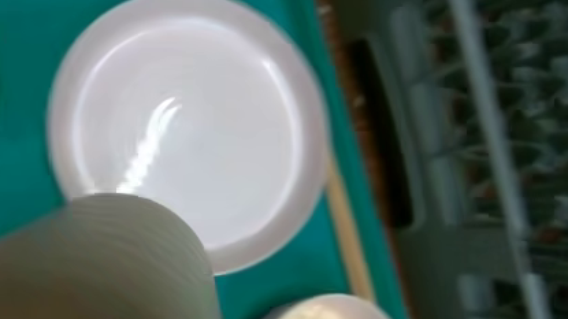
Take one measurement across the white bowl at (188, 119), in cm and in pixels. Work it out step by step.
Real span ~ 19.3 cm
Opposite edges: (66, 56), (321, 185)
Span in pixels = sqrt((321 - 66)**2 + (185 - 56)**2) = 286 px
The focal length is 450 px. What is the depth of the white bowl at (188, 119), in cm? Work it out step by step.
Distance = focal length * real span / span in pixels = 450 * 19.3 / 286 = 30.4 cm
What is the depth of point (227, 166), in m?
0.312
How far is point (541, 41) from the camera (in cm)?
39.2
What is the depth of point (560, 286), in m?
0.384
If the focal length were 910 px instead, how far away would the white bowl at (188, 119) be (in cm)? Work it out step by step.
Distance = focal length * real span / span in pixels = 910 * 19.3 / 286 = 61.4 cm
